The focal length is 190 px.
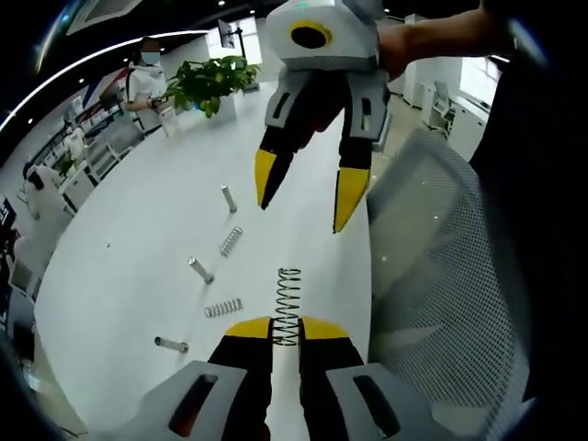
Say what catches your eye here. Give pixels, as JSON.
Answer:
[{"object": "spring", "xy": [288, 299]}]

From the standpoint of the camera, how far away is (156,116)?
42.51 inches

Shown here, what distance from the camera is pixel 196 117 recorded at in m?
0.912

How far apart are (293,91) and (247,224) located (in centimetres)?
23.7

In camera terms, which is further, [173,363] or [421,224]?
[421,224]

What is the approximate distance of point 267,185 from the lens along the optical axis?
15.5 cm

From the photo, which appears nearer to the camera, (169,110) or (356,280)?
(356,280)

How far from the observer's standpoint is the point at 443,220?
0.679ft

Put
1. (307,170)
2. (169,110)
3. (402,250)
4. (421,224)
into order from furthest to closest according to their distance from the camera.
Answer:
(169,110) > (307,170) > (402,250) > (421,224)

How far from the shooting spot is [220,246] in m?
0.296

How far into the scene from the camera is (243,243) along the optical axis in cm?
30.6

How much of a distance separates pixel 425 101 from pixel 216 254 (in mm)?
3753

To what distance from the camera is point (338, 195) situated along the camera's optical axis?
13.0cm

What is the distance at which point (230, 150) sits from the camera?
52.3 centimetres

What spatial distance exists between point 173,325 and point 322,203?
0.321m

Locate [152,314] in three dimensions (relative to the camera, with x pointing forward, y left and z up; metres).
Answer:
(0.233, 0.220, -0.137)

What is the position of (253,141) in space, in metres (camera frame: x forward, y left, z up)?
(0.546, 0.109, 0.270)

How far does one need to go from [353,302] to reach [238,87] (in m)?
0.834
